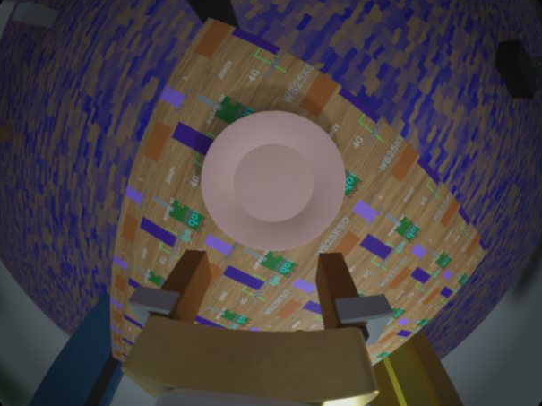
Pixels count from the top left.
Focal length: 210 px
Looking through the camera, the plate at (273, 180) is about 11.0 in away.
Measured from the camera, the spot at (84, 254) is 49.8 in away.
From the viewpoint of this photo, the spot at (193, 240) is 12.5 in away.
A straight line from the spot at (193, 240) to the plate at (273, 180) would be 6.4 in long.
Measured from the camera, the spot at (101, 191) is 42.4 in away.
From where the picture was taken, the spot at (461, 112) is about 35.1 in away.
